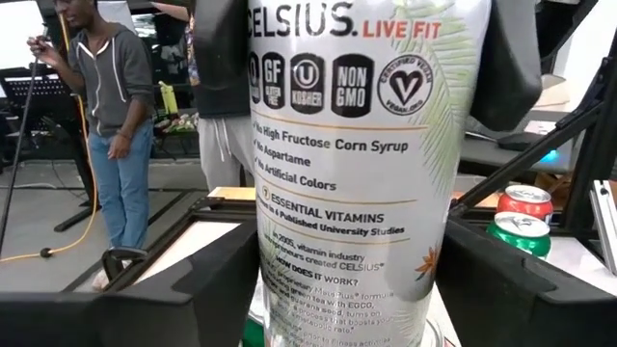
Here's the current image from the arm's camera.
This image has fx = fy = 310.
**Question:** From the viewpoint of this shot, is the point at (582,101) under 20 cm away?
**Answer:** No.

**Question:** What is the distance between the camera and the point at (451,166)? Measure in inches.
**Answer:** ~2.7 in.

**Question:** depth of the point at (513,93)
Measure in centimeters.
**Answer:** ~6.3 cm.

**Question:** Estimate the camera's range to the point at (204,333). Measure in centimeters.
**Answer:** ~6.2 cm.

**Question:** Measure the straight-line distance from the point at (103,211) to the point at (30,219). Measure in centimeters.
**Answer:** ~132.0 cm.

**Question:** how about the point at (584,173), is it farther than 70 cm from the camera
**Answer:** No.

